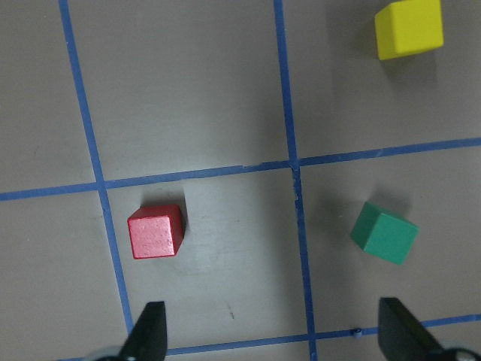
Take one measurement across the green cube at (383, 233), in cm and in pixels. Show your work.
Actual size ≈ 5.2 cm
Edge pixels: (374, 254), (393, 213)
Size in pixels = √((393 - 374)² + (254 - 213)²) = 45 px
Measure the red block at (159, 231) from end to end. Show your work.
Actual size ≈ 6.4 cm
Edge pixels: (129, 234), (182, 229)
Size in pixels = √((182 - 129)² + (234 - 229)²) = 53 px
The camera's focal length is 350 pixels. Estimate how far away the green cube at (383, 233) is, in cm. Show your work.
Distance from the camera = focal length × actual size / size in pixels = 350 × 5.2 / 45 = 40.4 cm
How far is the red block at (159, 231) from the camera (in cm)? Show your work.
Distance from the camera = focal length × actual size / size in pixels = 350 × 6.4 / 53 = 42.3 cm
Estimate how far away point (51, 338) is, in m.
0.470
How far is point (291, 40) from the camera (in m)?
0.396
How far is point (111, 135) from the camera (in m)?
0.416
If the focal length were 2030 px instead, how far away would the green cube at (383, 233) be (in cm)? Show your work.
Distance from the camera = focal length × actual size / size in pixels = 2030 × 5.2 / 45 = 234.6 cm
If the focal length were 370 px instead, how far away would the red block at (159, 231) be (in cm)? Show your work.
Distance from the camera = focal length × actual size / size in pixels = 370 × 6.4 / 53 = 44.7 cm
